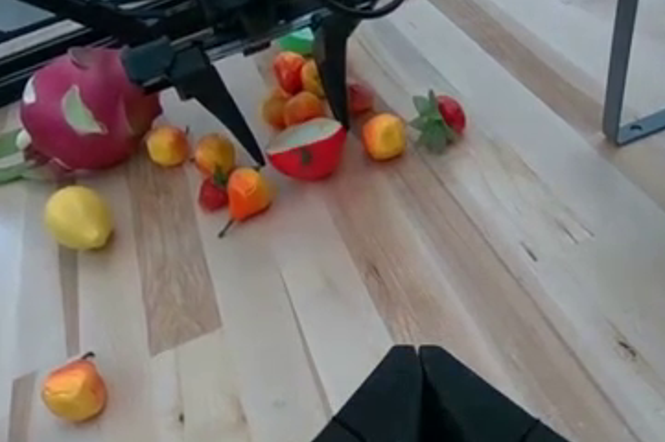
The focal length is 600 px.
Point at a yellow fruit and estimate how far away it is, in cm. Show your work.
Position in the image: (76, 209)
Edges: (45, 218), (111, 218)
Size in pixels = 111 − 45 = 66 px
True size ≈ 4.3 cm
Depth = focal length × true size ÷ size in pixels = 600 × 4.3 ÷ 66 = 39.1 cm
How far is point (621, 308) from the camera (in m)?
0.31
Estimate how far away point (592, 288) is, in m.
0.32
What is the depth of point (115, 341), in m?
0.37
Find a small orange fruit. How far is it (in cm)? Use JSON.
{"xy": [301, 109], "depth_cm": 45.3}
